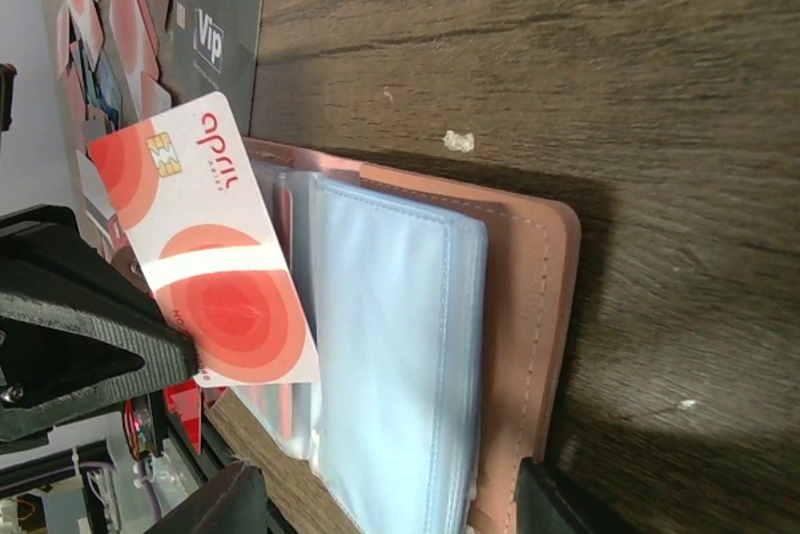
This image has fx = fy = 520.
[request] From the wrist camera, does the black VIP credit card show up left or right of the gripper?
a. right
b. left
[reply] b
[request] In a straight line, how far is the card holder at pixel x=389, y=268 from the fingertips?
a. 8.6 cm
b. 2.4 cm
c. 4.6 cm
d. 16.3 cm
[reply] c
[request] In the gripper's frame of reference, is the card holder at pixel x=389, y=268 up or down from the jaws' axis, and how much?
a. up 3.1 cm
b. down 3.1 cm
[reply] a
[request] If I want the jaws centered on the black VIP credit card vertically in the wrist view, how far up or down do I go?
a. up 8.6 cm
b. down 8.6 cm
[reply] a
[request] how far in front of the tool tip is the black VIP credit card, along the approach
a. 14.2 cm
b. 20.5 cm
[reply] a
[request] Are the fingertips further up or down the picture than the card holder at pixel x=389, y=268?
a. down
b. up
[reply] a
